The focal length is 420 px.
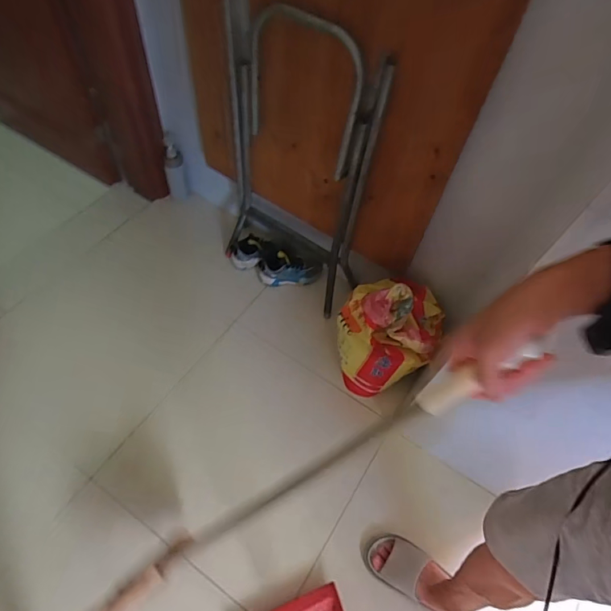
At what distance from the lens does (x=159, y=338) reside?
1.667 metres

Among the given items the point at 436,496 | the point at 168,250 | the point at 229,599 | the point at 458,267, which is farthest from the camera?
the point at 168,250

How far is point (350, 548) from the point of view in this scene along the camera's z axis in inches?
41.38

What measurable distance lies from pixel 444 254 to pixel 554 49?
0.554 metres

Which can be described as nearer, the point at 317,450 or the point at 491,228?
the point at 491,228

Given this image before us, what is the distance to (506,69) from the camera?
0.802 m

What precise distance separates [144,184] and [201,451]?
98.7 centimetres

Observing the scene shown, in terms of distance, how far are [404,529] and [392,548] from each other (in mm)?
54

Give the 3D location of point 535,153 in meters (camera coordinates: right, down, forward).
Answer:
(0.561, -0.371, 1.024)

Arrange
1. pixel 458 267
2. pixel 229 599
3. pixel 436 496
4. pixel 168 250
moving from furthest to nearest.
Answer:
pixel 168 250
pixel 458 267
pixel 436 496
pixel 229 599

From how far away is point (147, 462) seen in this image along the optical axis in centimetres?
114.0

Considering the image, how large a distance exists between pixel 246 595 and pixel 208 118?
125.4 centimetres

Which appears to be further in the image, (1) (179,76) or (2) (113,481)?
(1) (179,76)

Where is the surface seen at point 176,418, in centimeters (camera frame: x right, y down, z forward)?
(-40.8, 35.6, 132.7)

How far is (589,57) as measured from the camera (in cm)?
81.0

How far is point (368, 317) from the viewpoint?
3.479ft

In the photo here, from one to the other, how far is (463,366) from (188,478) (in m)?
1.108

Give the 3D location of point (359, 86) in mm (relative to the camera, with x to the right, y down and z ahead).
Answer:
(108, -436, 838)

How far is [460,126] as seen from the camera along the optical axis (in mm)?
950

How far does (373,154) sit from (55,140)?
1.432 m

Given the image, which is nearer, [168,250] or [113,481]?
[113,481]

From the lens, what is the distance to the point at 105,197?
1.670 m

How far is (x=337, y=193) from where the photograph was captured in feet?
3.645
